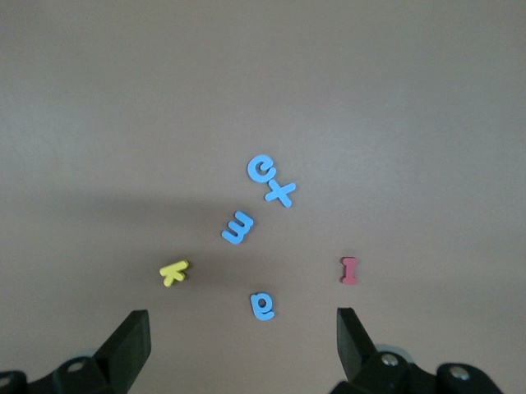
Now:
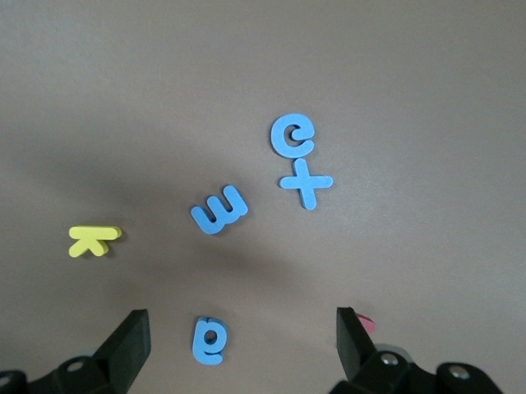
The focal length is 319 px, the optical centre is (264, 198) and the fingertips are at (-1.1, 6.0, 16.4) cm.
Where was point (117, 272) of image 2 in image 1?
[195, 286]
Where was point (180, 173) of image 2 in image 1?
[207, 215]
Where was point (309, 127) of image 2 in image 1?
[269, 160]
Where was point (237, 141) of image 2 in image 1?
[231, 184]
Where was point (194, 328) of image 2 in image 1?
[250, 301]
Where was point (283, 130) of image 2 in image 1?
[254, 167]
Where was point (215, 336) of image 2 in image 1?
[264, 301]
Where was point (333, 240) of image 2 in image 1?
[311, 219]
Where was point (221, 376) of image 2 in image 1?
[279, 324]
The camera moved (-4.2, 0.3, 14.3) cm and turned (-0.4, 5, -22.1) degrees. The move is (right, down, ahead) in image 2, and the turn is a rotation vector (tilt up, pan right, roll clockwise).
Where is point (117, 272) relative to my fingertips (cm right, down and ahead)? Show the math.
In image 1: (195, 286)
Lens distortion: small
With the camera's turn undone = (195, 286) rotated by (0.4, -5, 22.1) degrees = (137, 247)
Parallax in y = 247 - 272 = -25 px
Pixels from centre = 247 - 198 = 49 px
Depth = (focal length * move down - pixels from centre * move ahead) / parallax = (319 * 0.3 - 49 * 14.3) / (-25) = (95.7 - 700.7) / (-25) = -605 / (-25) = 24.2 cm
Right of the camera: about -11.3 cm
Down from the camera: about 5.7 cm
From the fingertips = (right, down, depth) - fingertips = (-11.3, 5.7, 24.2) - (-1.1, 6.0, 16.4) = (-10.2, -0.3, 7.8) cm
Is that point where the fingertips would close? no
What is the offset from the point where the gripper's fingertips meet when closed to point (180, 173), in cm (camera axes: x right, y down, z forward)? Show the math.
In image 1: (207, 215)
Lens distortion: small, but the point shifts too little to triangulate reliably
Estimated depth: about 23.1 cm
Right of the camera = (x - centre x) * depth / focal length = (180 - 264) * 23.1 / 319 = -6.1 cm
Down from the camera = (y - centre y) * depth / focal length = (173 - 198) * 23.1 / 319 = -1.8 cm
From the fingertips = (right, down, depth) - fingertips = (-6.1, -1.8, 23.1) - (-1.1, 6.0, 16.4) = (-5.0, -7.8, 6.7) cm
Is that point where the fingertips would close? no
